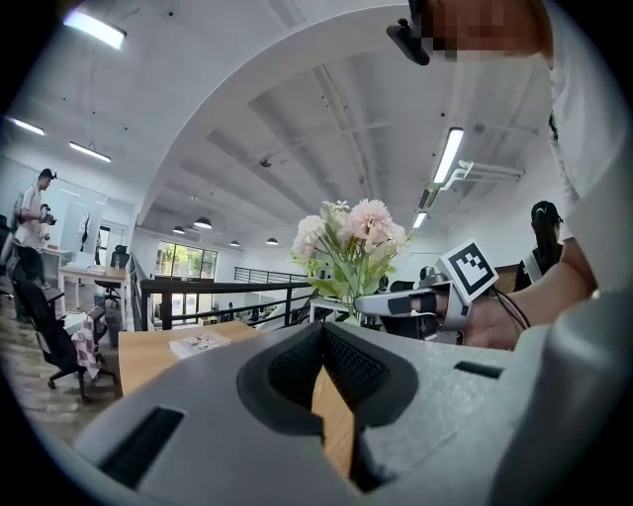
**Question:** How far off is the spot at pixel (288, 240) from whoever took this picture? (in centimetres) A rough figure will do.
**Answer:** 666 centimetres

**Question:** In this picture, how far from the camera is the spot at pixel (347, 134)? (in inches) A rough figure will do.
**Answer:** 80 inches

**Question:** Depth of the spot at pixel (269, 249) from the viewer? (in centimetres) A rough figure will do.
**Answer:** 680 centimetres

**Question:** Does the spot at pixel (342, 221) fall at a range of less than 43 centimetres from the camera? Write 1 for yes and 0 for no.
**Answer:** 1

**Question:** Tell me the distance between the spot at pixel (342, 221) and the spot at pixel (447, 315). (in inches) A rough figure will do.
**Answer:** 7 inches

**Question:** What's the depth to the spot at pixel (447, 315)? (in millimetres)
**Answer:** 130 millimetres

